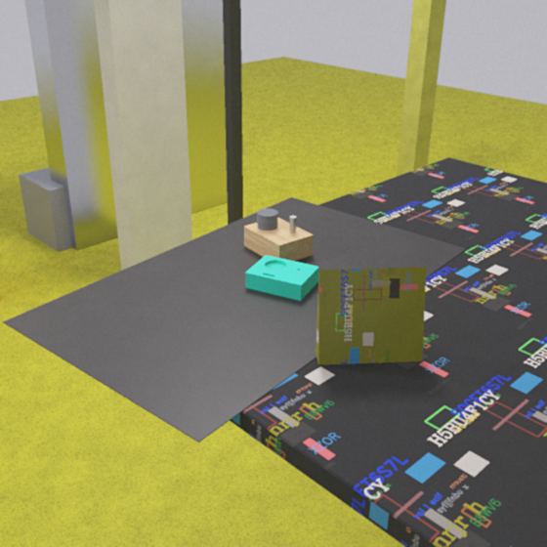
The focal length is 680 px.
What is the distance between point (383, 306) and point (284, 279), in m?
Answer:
0.195m
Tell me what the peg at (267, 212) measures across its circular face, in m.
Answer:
0.034m
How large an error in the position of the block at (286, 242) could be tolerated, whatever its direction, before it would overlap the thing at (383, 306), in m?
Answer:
0.245m
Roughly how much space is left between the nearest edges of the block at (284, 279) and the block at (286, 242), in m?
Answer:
0.021m
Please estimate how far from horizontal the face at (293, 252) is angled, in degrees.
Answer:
90°
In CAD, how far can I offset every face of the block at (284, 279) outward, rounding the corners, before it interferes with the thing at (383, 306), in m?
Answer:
0.131m
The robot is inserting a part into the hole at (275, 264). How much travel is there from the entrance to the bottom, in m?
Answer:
0.005m
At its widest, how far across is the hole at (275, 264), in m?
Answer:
0.033m
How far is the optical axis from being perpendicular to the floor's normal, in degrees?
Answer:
27°
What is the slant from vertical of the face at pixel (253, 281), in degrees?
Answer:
0°
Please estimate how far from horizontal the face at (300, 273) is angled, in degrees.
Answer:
0°
